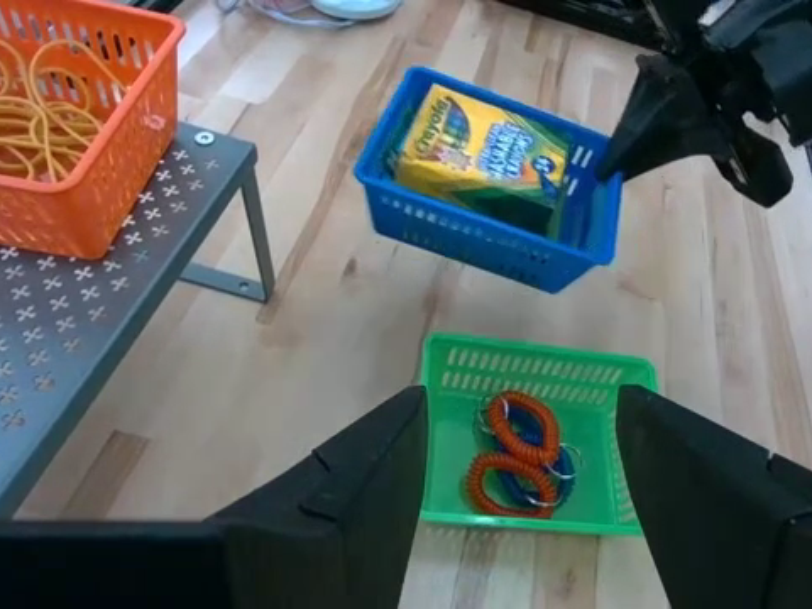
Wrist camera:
What distance separates the orange basket at [92, 186] from the camera? 20.1 cm.
Before approaching the orange basket at [92, 186], how far must I move horizontally and vertically to be lined up? 15.3 cm left / 2.9 cm up.
